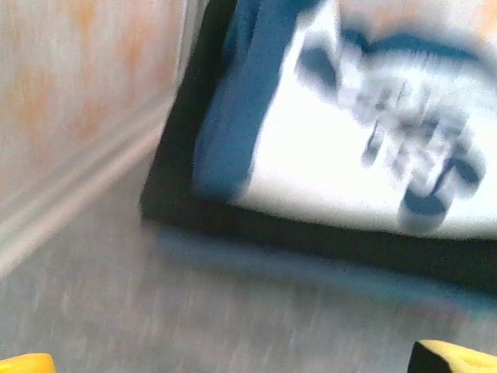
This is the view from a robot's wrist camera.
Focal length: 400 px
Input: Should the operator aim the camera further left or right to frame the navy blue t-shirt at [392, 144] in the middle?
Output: right
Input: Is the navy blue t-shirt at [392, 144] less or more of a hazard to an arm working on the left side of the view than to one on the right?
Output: less
